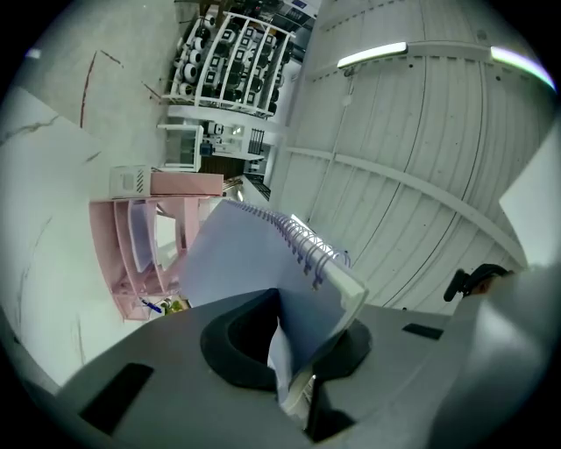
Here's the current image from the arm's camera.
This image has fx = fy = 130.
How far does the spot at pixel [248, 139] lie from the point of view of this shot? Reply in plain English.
In this image, the depth of the spot at pixel [248, 139] is roughly 673.1 cm.
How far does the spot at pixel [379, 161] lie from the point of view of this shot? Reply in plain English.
In this image, the depth of the spot at pixel [379, 161] is roughly 144.0 cm.
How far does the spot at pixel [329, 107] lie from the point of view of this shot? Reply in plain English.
In this image, the depth of the spot at pixel [329, 107] is roughly 201.2 cm.
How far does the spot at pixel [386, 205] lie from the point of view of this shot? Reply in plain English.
In this image, the depth of the spot at pixel [386, 205] is roughly 141.2 cm.
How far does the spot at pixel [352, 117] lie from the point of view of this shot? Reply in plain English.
In this image, the depth of the spot at pixel [352, 117] is roughly 165.0 cm.
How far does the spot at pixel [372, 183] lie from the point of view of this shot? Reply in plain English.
In this image, the depth of the spot at pixel [372, 183] is roughly 156.4 cm.
